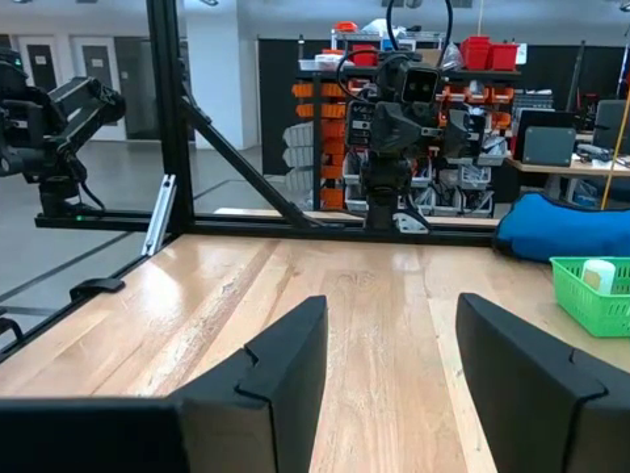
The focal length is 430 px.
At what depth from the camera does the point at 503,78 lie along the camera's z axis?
2042 mm

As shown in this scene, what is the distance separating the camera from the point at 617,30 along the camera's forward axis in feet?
12.430

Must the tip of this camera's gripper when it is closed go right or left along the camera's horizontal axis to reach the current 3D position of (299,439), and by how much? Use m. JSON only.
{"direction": "left", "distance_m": 0.022}

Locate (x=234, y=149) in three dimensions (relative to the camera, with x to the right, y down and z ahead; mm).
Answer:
(-136, -149, 737)

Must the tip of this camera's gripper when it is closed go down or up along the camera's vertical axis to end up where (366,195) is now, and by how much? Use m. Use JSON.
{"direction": "up", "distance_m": 0.092}

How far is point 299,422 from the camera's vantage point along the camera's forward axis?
7.5 centimetres

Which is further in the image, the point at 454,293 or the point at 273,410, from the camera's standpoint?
the point at 454,293

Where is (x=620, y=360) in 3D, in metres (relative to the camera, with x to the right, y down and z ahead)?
(0.307, 0.125, 0.398)

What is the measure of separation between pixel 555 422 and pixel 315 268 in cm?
57.8

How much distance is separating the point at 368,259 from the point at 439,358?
0.890 feet

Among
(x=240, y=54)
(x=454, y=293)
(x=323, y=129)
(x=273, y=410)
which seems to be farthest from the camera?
(x=240, y=54)

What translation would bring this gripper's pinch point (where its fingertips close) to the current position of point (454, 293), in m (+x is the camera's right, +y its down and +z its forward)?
(0.168, 0.057, 0.445)

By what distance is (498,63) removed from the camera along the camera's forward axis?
6.730 ft

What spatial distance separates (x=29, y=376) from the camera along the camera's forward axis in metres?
0.402

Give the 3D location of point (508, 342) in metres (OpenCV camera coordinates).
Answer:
(0.035, 0.019, 0.074)

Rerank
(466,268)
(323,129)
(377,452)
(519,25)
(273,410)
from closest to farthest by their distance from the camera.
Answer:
(273,410), (377,452), (466,268), (323,129), (519,25)

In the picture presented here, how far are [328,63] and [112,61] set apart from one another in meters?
3.135

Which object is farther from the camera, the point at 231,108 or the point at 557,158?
the point at 231,108

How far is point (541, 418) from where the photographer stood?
2.51 inches

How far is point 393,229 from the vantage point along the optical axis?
29.28 inches

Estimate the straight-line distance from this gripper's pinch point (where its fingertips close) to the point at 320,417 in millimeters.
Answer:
266

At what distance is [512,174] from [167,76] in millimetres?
2014

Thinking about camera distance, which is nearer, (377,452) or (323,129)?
(377,452)

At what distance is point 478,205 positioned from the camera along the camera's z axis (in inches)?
88.79

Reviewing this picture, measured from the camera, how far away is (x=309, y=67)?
253.9 cm

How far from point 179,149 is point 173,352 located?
41.9 centimetres

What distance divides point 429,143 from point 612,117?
9.350ft
